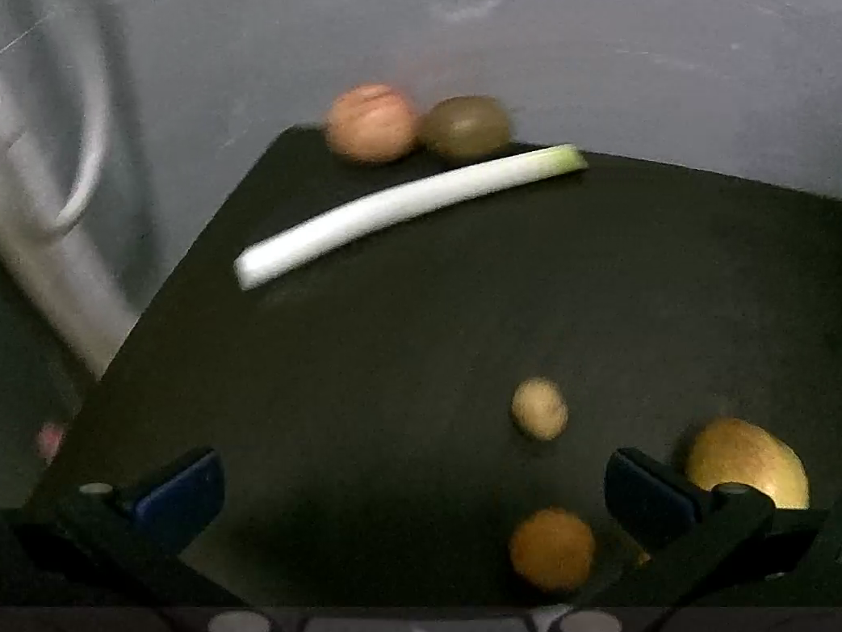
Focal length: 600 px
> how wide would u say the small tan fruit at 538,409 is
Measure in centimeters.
2.8
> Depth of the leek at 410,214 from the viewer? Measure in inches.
15.8
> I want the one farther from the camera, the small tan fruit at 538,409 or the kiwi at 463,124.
kiwi
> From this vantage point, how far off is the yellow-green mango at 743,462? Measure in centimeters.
22.2
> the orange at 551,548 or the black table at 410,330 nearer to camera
orange
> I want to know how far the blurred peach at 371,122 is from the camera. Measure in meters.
0.415
